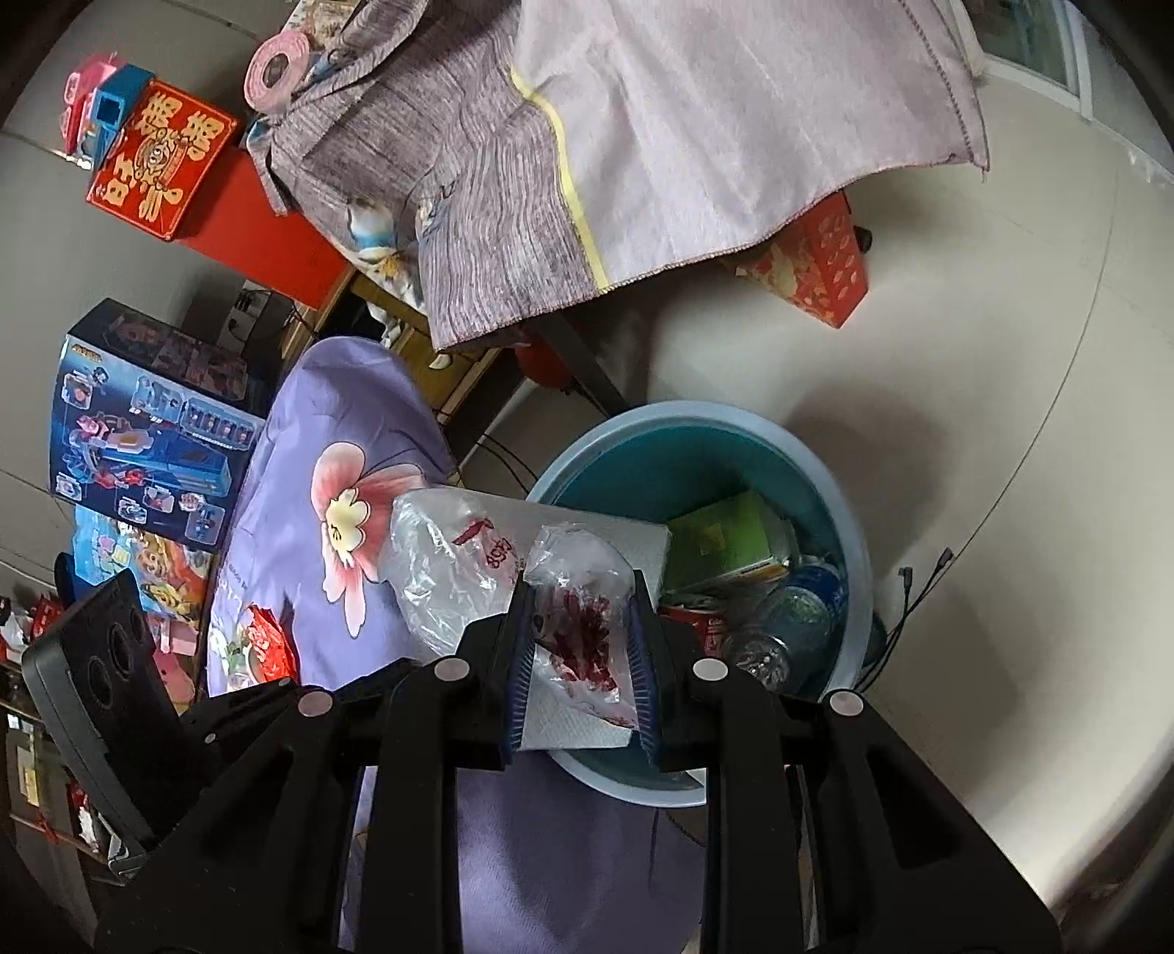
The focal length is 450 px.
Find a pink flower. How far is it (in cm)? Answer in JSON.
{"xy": [353, 514], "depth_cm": 31.3}
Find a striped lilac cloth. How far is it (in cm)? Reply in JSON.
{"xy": [661, 147], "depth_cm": 32.0}
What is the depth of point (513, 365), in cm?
103.0
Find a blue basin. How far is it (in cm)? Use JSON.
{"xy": [844, 514], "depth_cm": 18.5}
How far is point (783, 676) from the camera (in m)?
0.262
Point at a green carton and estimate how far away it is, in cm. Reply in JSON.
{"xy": [727, 536], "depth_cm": 33.7}
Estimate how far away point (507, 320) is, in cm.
43.5
